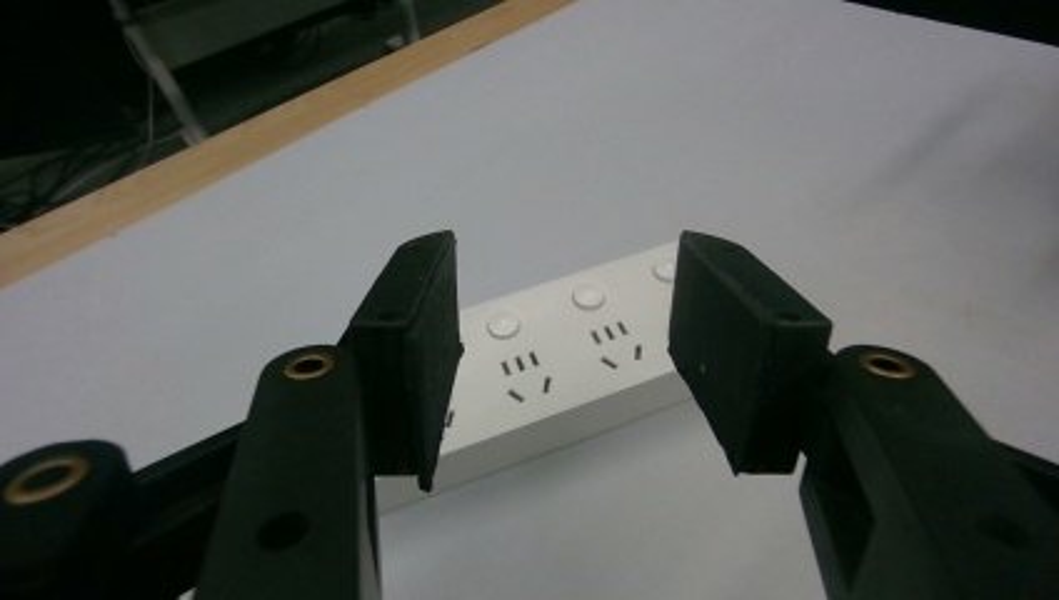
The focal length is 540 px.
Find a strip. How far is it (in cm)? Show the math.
Position in the image: (563, 363)
Edges: (528, 288), (578, 439)
Size in pixels = sqrt((578 - 528)^2 + (439 - 288)^2) = 159 px
True size: about 7.5 cm
Distance = focal length * true size / size in pixels = 540 * 7.5 / 159 = 25.5 cm
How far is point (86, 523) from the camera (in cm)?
5.5
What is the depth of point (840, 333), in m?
0.270
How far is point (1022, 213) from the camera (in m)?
0.313
